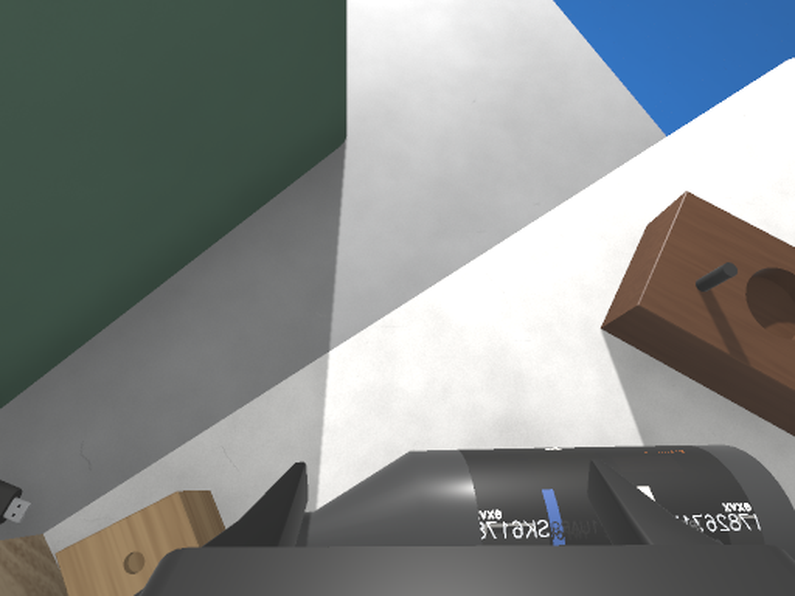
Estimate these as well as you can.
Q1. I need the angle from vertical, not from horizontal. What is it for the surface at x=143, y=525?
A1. roughly 90°

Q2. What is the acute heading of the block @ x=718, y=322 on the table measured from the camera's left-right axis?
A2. roughly 30°

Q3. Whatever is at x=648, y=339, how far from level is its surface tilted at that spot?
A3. roughly 90°

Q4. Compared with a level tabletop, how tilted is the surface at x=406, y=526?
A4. roughly 34°

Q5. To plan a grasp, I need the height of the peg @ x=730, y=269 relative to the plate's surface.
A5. roughly 0.8 inches

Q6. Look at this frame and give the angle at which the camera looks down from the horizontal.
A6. roughly 70°

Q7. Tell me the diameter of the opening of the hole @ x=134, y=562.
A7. roughly 0.3 inches

